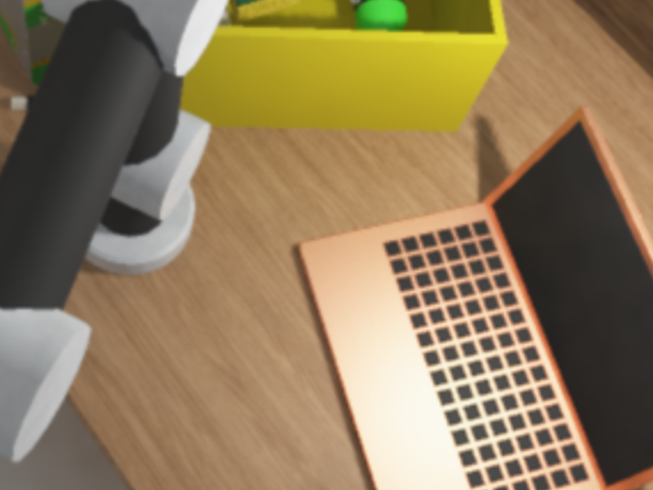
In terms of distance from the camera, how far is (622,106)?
4.059ft

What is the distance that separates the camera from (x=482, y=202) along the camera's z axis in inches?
45.17

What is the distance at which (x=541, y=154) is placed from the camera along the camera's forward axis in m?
1.053

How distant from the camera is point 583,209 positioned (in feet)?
3.320

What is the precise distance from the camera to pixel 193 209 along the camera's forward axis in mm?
1066

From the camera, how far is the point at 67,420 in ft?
5.418

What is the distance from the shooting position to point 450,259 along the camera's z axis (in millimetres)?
1114

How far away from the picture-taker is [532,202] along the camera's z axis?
1075 mm

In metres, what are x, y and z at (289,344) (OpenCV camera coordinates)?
(-0.035, 0.093, 1.064)

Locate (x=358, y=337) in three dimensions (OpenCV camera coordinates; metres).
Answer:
(0.030, 0.086, 1.066)

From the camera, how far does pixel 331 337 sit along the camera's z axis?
41.80 inches
